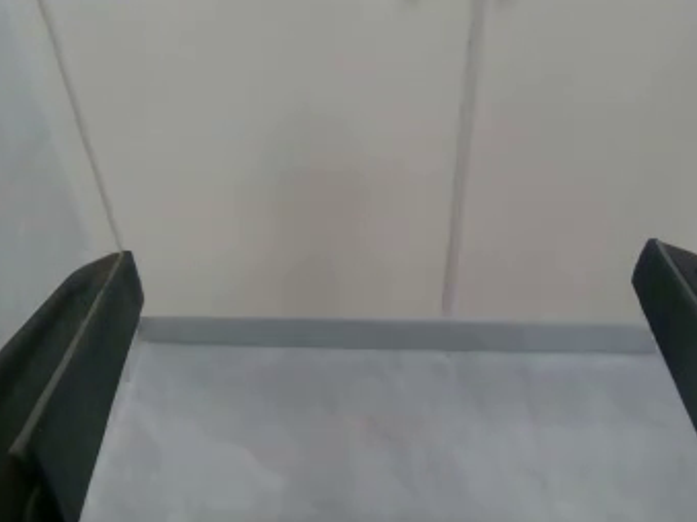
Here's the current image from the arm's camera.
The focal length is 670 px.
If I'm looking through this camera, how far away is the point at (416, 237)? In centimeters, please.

76.3 cm

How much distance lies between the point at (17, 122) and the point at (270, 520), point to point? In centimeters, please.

49.4 cm

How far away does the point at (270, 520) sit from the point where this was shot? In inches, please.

29.6 in

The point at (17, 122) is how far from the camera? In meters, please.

0.637 m

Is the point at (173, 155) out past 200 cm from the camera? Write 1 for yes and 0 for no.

0

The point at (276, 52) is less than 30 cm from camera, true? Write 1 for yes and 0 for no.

0

